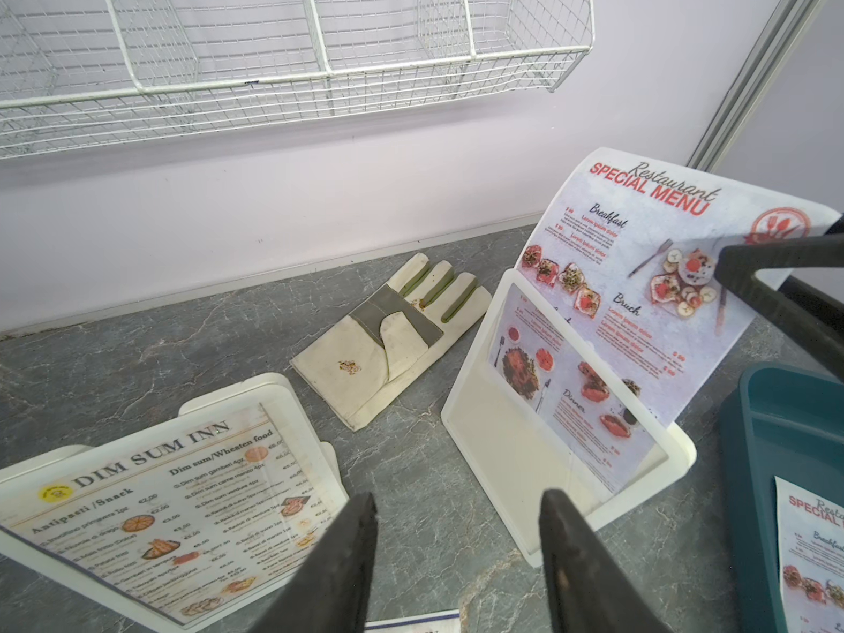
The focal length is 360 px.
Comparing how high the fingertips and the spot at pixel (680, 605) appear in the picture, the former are higher.
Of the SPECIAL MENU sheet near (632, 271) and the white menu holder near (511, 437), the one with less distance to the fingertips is the SPECIAL MENU sheet.
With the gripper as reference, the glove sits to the left.
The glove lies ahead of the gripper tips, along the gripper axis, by 354 millimetres.
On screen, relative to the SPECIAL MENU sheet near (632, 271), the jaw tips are lower.
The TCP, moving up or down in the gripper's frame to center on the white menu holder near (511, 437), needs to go 148 millimetres down.
